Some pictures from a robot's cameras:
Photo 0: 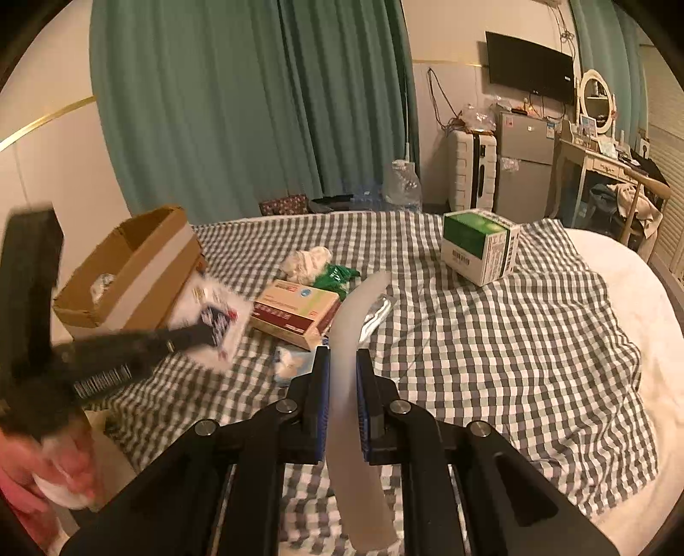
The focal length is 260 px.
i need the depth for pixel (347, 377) 10.6 cm
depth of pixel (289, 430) 6.9 cm
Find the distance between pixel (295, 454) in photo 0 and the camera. 6.2 cm
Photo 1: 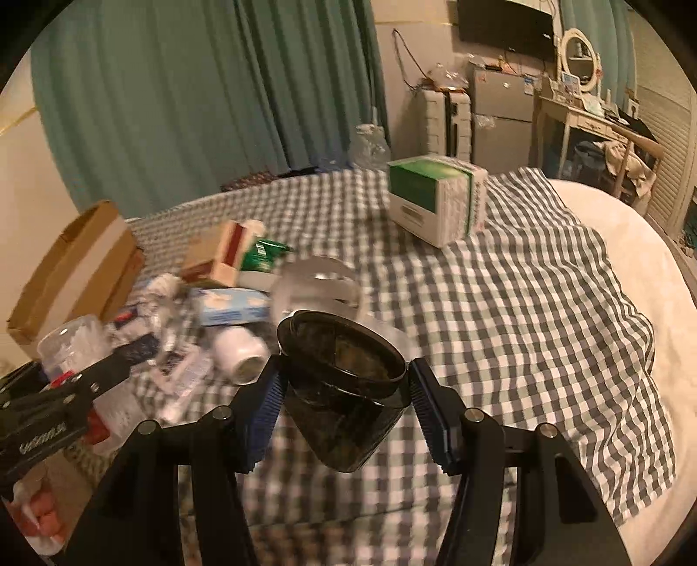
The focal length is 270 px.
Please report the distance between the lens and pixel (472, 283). 24.3 cm
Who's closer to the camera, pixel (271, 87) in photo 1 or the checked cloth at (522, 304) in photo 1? the checked cloth at (522, 304) in photo 1
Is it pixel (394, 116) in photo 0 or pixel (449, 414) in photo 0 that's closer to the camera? pixel (449, 414) in photo 0
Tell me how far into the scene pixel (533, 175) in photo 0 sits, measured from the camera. 121.6 cm
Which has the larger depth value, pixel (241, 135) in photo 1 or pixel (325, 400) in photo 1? pixel (241, 135) in photo 1
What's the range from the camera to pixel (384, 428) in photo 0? 7.0 cm
